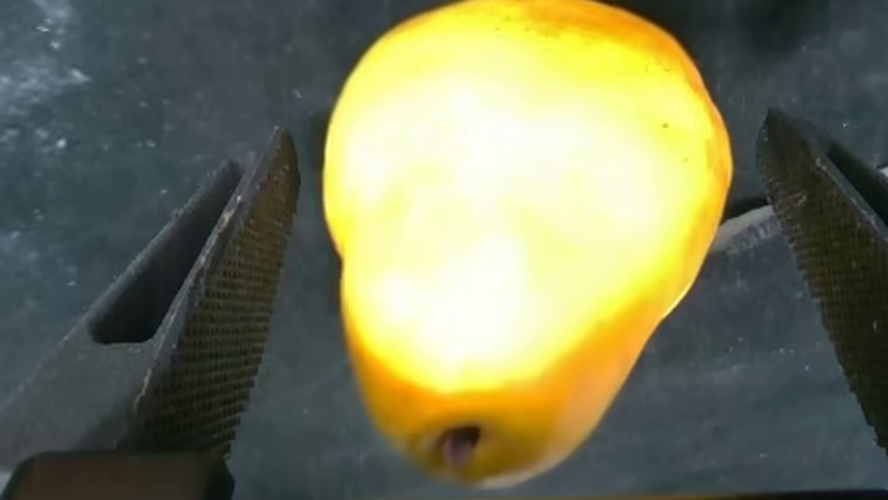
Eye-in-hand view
The yellow pear at x=518, y=233 width? No need to be exact.
=> 0.06 m
